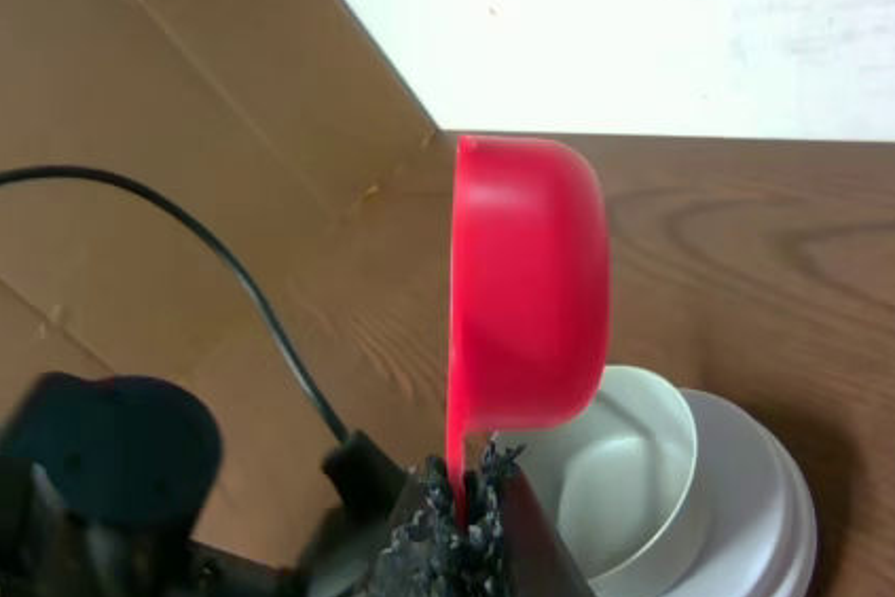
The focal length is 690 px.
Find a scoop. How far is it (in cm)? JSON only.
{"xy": [530, 229], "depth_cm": 9.1}
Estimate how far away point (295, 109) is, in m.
0.990
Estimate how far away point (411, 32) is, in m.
0.907
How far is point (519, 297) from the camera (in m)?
0.090
